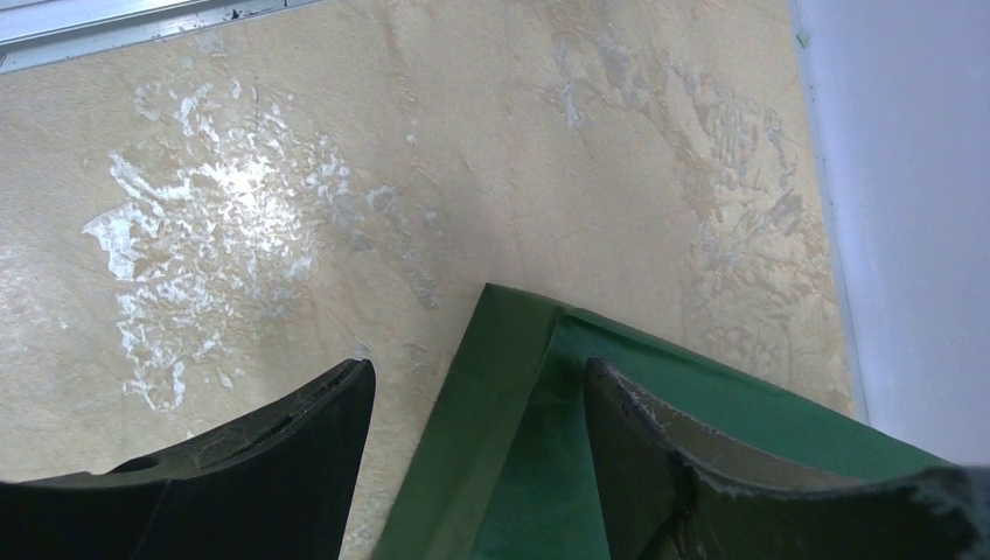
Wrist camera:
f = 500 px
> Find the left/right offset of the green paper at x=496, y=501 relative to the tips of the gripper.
6 mm to the right
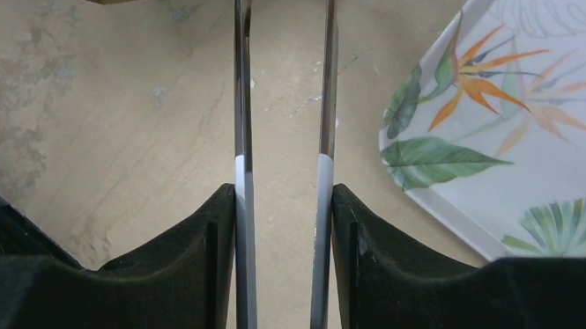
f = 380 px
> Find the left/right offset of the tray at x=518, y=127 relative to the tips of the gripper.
140 mm to the right
